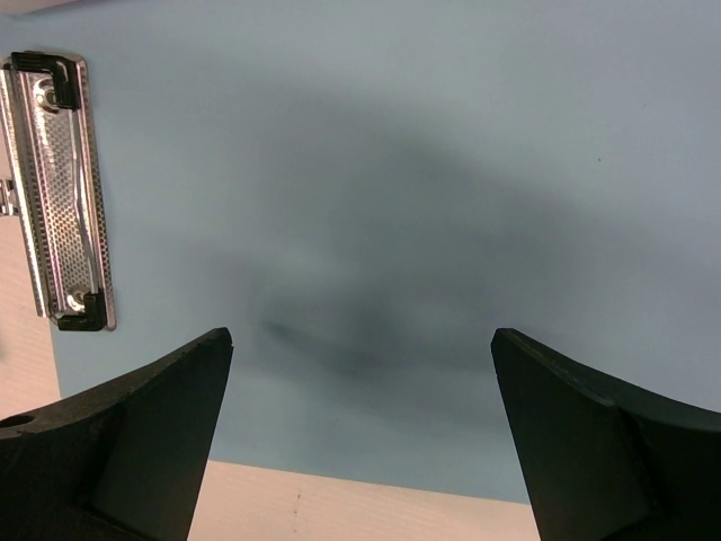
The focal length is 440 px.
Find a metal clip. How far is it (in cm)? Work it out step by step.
Location: (53, 188)
Edges: (33, 52), (65, 329)
Apparent size = √((65 − 33)² + (329 − 52)²) = 279 px
Physical size ≈ 9.6 cm
Depth = focal length × physical size ÷ apparent size = 440 × 9.6 ÷ 279 = 15.1 cm
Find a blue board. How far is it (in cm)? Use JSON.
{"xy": [366, 185], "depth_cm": 14.9}
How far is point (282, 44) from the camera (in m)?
0.14
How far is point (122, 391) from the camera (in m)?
0.09
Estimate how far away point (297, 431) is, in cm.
18.3
